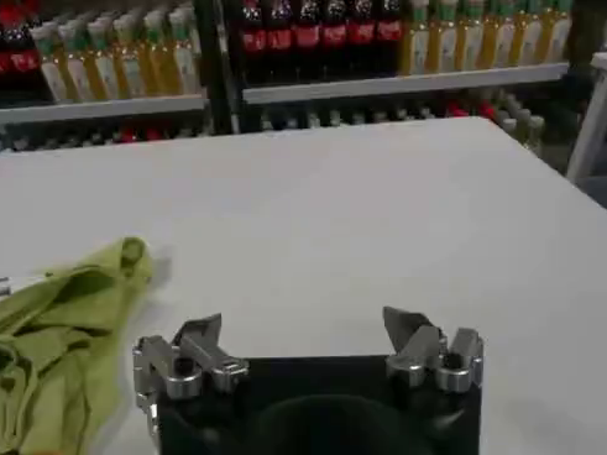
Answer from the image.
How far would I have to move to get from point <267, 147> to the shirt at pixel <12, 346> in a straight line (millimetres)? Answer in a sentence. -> Point <267, 147> and the shirt at pixel <12, 346> sit about 425 millimetres from each other.
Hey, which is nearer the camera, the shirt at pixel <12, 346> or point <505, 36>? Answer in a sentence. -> Between the shirt at pixel <12, 346> and point <505, 36>, the one that comes first in depth is the shirt at pixel <12, 346>.
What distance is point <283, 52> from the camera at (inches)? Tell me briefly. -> Measured from the camera, point <283, 52> is 43.0 inches away.
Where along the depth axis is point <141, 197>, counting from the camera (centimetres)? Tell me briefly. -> Along the camera's viewing axis, point <141, 197> is 51.1 centimetres out.
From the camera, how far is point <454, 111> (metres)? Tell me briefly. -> Point <454, 111> appears at a camera distance of 1.216 metres.
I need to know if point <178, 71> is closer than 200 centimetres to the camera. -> yes
